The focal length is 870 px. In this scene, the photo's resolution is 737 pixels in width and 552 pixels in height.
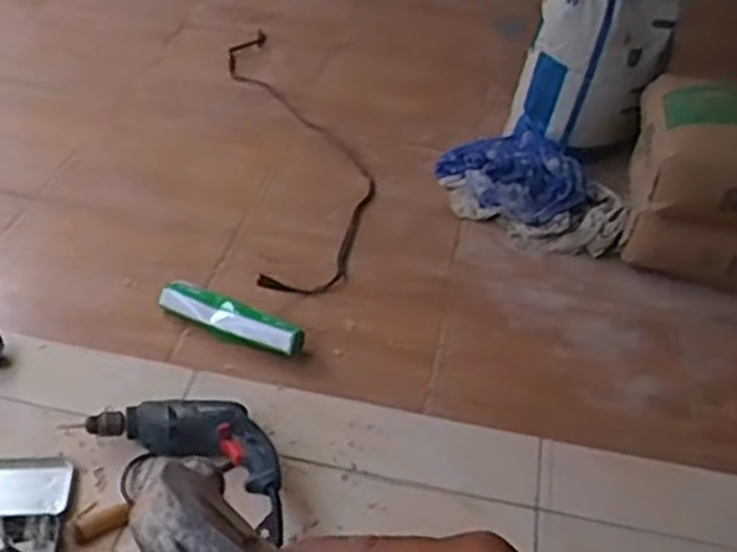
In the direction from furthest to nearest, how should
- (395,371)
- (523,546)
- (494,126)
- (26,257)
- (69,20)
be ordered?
(69,20) > (494,126) > (26,257) > (395,371) > (523,546)

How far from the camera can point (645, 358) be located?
4.674ft

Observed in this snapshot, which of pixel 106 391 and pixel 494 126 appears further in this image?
pixel 494 126

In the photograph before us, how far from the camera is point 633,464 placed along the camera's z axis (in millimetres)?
1155

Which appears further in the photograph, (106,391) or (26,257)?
(26,257)

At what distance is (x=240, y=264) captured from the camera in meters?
1.50

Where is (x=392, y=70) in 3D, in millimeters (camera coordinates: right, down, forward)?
(58, -496, 2112)

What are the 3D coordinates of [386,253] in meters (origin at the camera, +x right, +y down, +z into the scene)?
(0.033, -0.041, 1.576)

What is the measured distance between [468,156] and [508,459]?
29.94 inches

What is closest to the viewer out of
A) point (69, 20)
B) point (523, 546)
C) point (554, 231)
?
point (523, 546)

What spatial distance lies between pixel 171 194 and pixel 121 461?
26.71 inches

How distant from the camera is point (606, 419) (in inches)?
52.00

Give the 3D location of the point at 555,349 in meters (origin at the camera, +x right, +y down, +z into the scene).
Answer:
(0.307, 0.122, 1.426)

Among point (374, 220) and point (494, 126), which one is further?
point (494, 126)

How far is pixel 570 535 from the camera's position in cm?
107.0

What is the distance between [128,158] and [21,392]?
2.144ft

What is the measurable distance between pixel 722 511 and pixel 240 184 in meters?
1.04

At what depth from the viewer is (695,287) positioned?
1.56 m

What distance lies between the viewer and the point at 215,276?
1.48 meters

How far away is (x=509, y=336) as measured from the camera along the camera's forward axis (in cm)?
143.1

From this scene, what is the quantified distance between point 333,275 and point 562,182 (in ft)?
1.57

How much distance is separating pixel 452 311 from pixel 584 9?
667 mm

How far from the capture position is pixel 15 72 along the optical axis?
2.09 m
